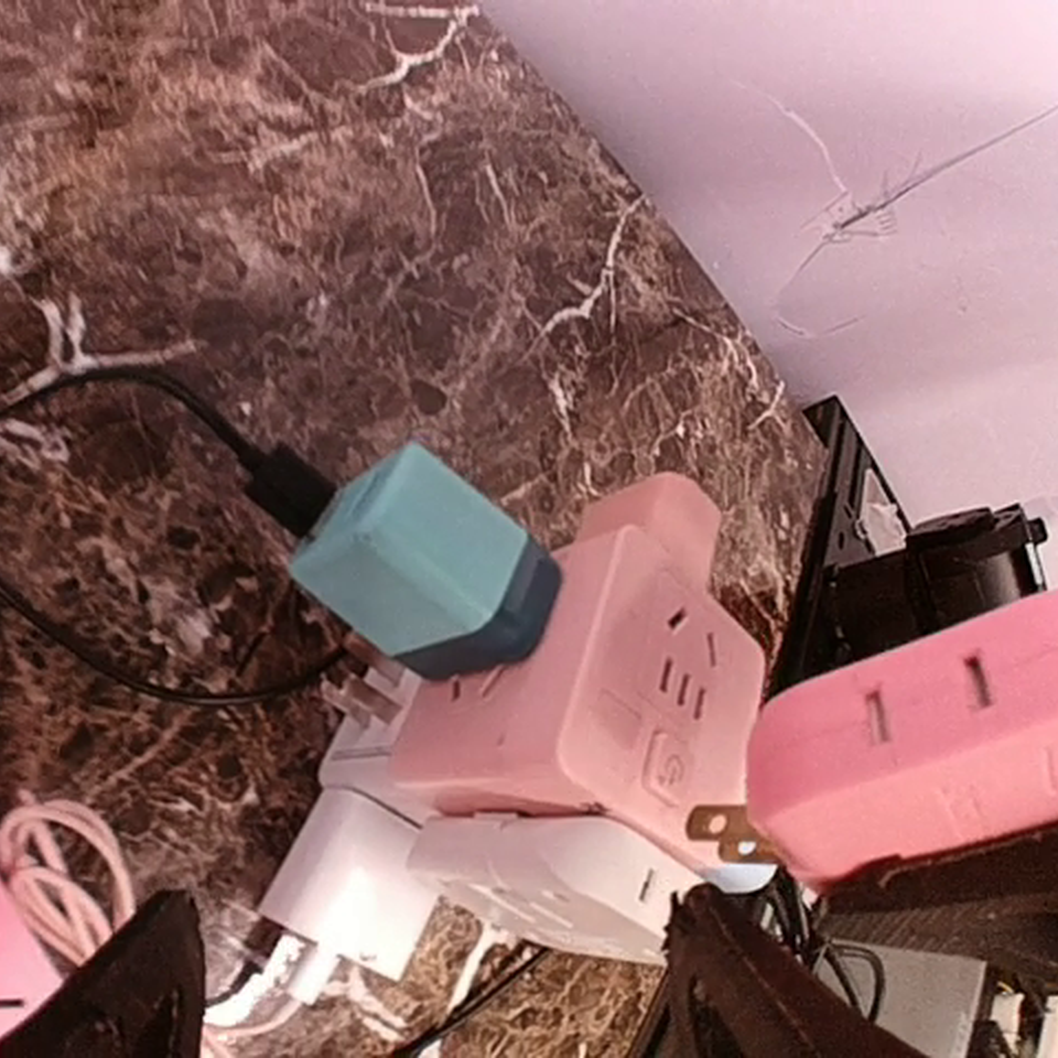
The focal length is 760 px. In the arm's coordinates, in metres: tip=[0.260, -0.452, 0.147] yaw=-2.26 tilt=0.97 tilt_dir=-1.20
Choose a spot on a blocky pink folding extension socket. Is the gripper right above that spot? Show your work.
Blocky pink folding extension socket: pixel (999, 726)
Going straight down, the gripper lands at: (179, 871)
Gap right in the image ~ 0.026 m
Gap up in the image ~ 0.019 m
Image right, in the arm's axes = (cos(yaw), sin(yaw)) = (cos(-2.26), sin(-2.26)) = (-0.636, -0.772)
Image up, in the arm's axes = (-sin(yaw), cos(yaw)) = (0.772, -0.636)
Move = gap right * image right + gap up * image up = 0.026 * (-0.636, -0.772) + 0.019 * (0.772, -0.636) = (-0.002, -0.032) m
Goal = tip + move = (0.260, -0.452) + (-0.002, -0.032) = (0.258, -0.484) m
Distance to move = sqrt((-0.002)**2 + (-0.032)**2) = 0.032 m
Lined up (within 0.02 m)? 0.032 >= 0.02, so no
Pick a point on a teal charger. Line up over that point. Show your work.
Teal charger: pixel (419, 563)
Going straight down, the gripper lands at: (179, 871)
Gap right in the image ~ 0.014 m
Gap up in the image ~ 0.063 m
Image right, in the arm's axes = (cos(yaw), sin(yaw)) = (cos(-2.26), sin(-2.26)) = (-0.636, -0.772)
Image up, in the arm's axes = (-sin(yaw), cos(yaw)) = (0.772, -0.636)
Move = gap right * image right + gap up * image up = 0.014 * (-0.636, -0.772) + 0.063 * (0.772, -0.636) = (0.040, -0.051) m
Goal = tip + move = (0.260, -0.452) + (0.040, -0.051) = (0.300, -0.503) m
Distance to move = sqrt(0.040**2 + (-0.051)**2) = 0.065 m
Lined up to begin with (within 0.02 m)? 0.065 >= 0.02, so no
